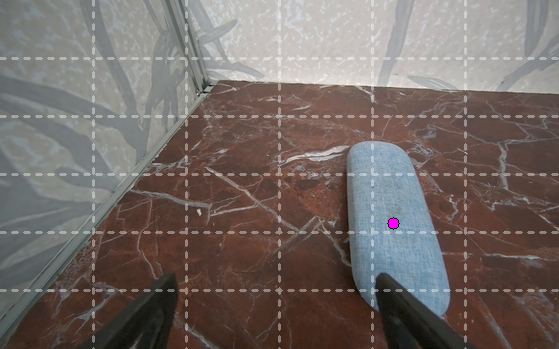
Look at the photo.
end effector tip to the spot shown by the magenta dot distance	0.105 m
